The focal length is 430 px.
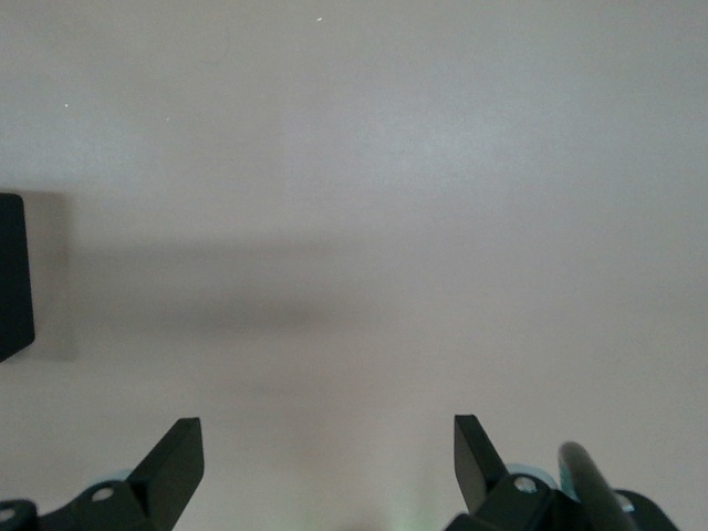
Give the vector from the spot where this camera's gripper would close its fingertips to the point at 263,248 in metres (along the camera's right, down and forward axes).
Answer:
(-0.121, -0.086, 0.443)

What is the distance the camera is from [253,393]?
25.62 inches

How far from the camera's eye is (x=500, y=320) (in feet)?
2.033

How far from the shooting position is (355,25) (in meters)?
0.548

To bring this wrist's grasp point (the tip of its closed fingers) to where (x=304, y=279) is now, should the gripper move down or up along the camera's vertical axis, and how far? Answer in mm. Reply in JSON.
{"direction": "up", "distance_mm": 42}

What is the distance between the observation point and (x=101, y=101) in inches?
22.57

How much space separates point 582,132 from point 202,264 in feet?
1.816

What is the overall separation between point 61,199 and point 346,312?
1.427 ft

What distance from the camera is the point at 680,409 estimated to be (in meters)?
0.640

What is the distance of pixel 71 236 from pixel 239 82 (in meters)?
0.327

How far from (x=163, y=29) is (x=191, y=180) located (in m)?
0.197

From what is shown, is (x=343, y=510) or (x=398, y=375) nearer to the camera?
(x=398, y=375)

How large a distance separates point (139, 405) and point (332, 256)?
1.259 ft

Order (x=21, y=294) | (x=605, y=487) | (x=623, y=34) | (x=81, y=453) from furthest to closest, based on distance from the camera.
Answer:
(x=81, y=453)
(x=21, y=294)
(x=623, y=34)
(x=605, y=487)

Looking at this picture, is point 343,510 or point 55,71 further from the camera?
point 343,510

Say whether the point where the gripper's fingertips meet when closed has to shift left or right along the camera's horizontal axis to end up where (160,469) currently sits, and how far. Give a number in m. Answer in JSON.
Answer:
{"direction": "left", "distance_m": 0.044}

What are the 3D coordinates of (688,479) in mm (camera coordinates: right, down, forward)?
(517, 331, 662)

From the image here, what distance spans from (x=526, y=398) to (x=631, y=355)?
0.541 ft

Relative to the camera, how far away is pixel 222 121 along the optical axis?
1.886 ft

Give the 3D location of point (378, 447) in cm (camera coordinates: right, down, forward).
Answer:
(3.4, 28.1, 66.4)

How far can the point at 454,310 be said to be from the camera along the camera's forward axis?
24.34 inches

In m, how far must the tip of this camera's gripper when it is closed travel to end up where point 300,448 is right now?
0.557

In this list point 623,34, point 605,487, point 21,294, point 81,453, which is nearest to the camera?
point 605,487

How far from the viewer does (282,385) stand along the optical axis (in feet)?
2.123

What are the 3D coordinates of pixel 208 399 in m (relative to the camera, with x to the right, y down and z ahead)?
(-0.228, 0.204, 0.655)

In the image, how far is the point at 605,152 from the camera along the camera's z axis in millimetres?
571

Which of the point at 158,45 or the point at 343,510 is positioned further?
the point at 343,510
